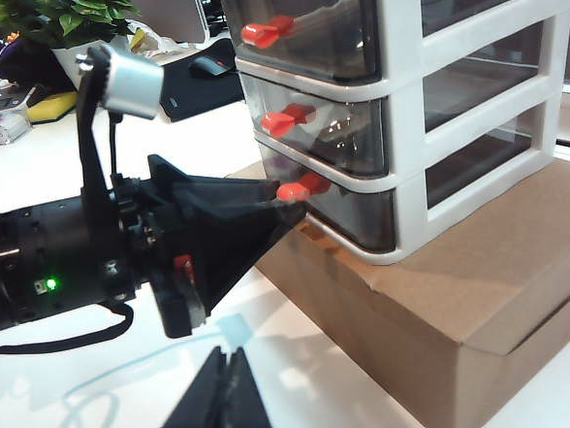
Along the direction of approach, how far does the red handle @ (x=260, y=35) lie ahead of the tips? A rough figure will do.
About 0.18 meters.

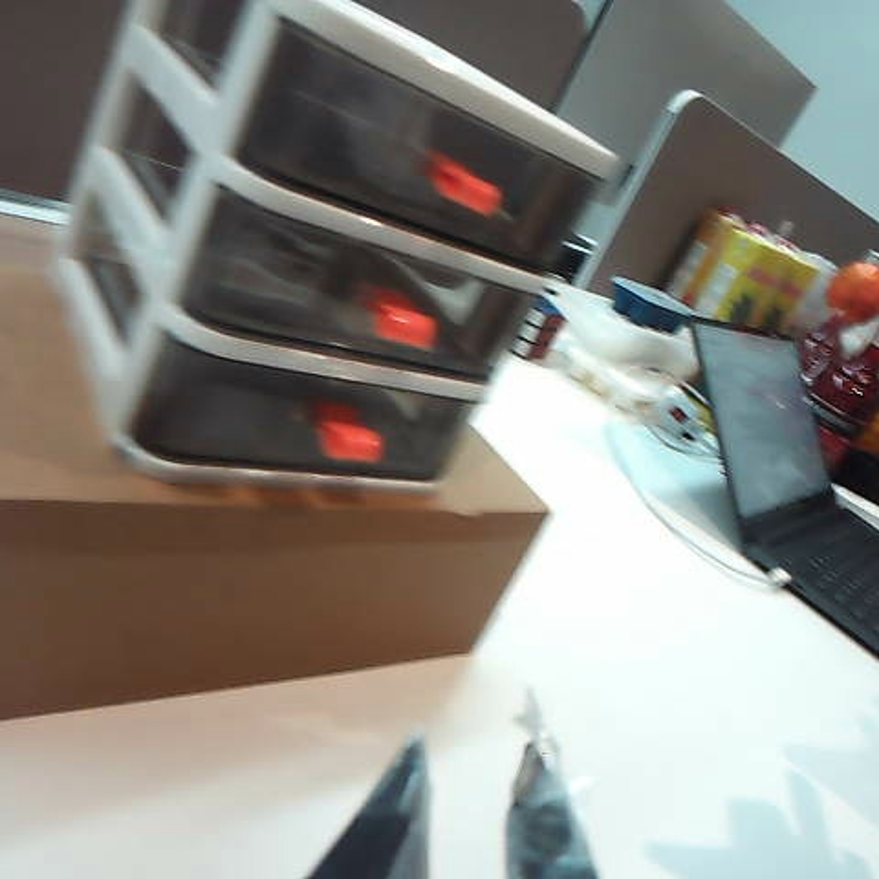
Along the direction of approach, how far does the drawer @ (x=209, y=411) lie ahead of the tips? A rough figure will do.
About 0.19 meters.

